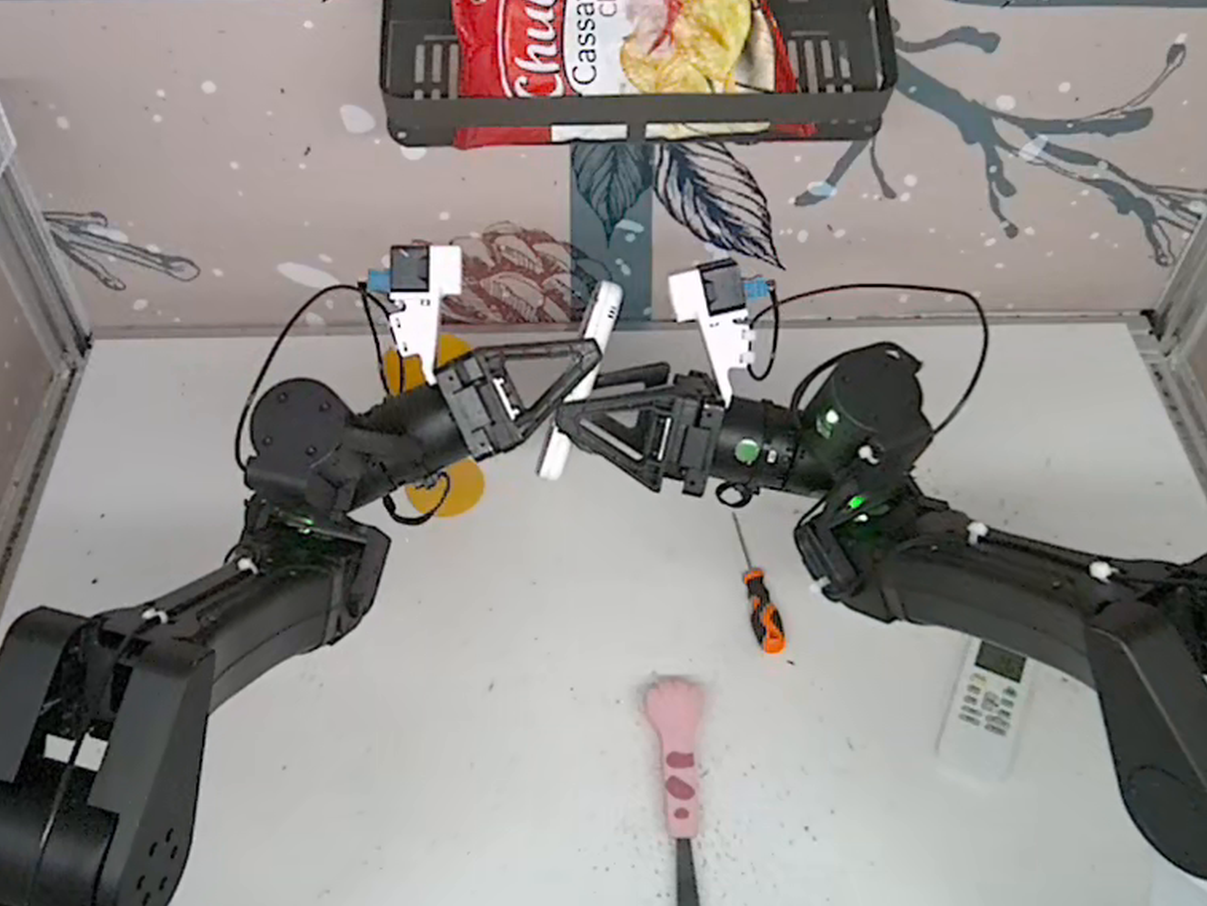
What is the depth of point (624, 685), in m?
0.970
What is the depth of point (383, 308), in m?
0.754
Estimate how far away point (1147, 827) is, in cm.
54.7
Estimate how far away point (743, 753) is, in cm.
92.9
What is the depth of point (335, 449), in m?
0.663
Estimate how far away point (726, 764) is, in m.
0.927
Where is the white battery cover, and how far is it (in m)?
(641, 665), 0.983 m
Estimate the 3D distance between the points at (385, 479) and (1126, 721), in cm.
44.0
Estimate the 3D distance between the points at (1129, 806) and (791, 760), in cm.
38.9
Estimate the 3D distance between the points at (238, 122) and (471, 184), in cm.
22.8
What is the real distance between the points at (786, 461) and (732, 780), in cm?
31.0
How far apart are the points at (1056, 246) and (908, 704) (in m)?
0.548
